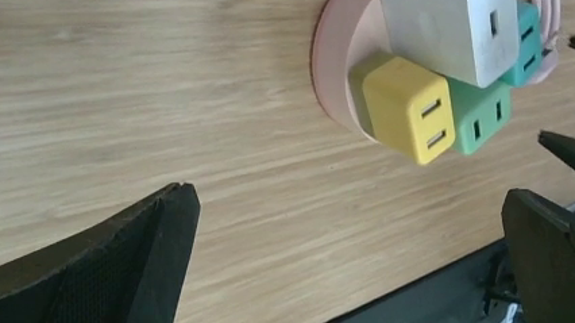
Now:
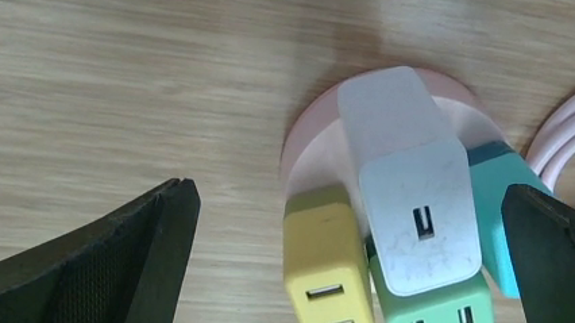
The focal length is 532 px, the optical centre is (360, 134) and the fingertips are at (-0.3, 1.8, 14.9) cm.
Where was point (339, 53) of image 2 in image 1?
out of view
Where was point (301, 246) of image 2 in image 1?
[398, 85]
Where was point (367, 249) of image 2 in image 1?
[439, 74]
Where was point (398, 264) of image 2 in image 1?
[483, 61]
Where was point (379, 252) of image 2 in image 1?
[475, 53]
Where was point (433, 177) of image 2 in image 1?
out of view
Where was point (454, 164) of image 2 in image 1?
out of view
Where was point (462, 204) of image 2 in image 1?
[511, 5]
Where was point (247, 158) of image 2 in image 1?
[287, 60]
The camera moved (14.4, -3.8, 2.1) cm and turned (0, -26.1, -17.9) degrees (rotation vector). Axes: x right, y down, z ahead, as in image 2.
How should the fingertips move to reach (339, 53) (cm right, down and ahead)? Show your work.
In image 1: out of view, so can't triangulate
Depth ≈ 21.6 cm
Right of the camera = (x - centre x) × depth / focal length = (339 - 360) × 21.6 / 532 = -0.9 cm
Down from the camera = (y - centre y) × depth / focal length = (53 - 134) × 21.6 / 532 = -3.3 cm
Offset = (right, down, depth) - fingertips = (-0.9, -3.3, 21.6) - (-0.3, 1.8, 14.9) = (-0.6, -5.1, 6.7) cm
Would closing now pinch that exact spot? no
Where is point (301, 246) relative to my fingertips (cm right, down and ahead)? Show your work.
In image 1: (398, 85)
Lens distortion: small
Corrected for the turn = (398, 85) rotated by (0, 26.1, 17.9) degrees = (682, 136)
Parallax in x = 682 - 301 = 381 px
Pixels from centre = 682 - 360 = 322 px
Depth = (focal length × move right - pixels from centre × move ahead) / parallax = (532 × 14.4 - 322 × 2.1) / 381 = (7660.8 - 676.2) / 381 = 6984.6 / 381 = 18.3 cm
Right of the camera = (x - centre x) × depth / focal length = (301 - 360) × 18.3 / 532 = -2.0 cm
Down from the camera = (y - centre y) × depth / focal length = (246 - 134) × 18.3 / 532 = 3.9 cm
Offset = (right, down, depth) - fingertips = (-2.0, 3.9, 18.3) - (-0.3, 1.8, 14.9) = (-1.7, 2.1, 3.4) cm
Would closing now pinch that exact spot? no
